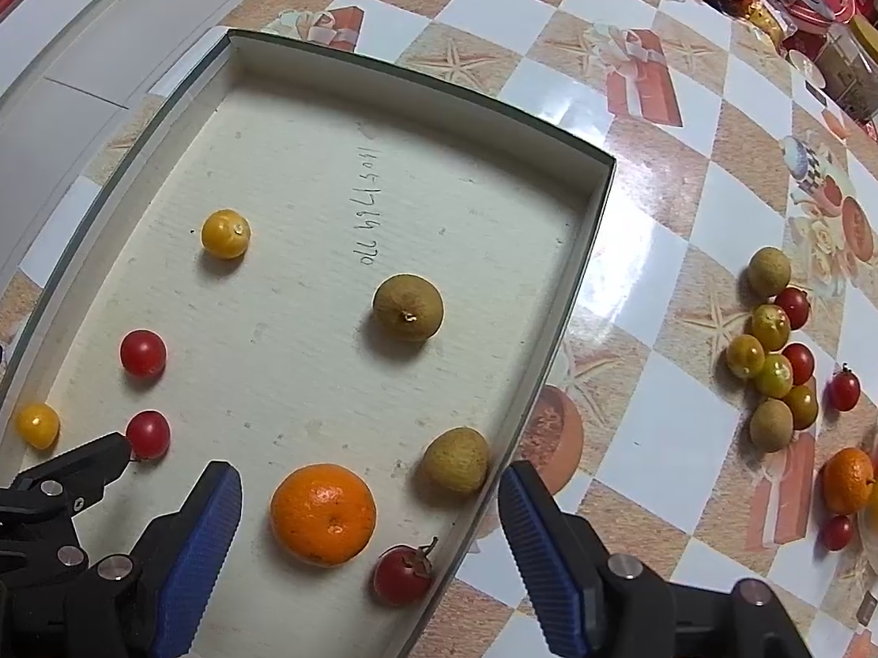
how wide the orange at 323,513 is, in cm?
Around 4.0 cm.
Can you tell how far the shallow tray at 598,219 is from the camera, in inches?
Around 7.2 in.
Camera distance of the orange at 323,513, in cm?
Around 16.5 cm.
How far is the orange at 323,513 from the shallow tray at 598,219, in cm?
Around 15.9 cm.
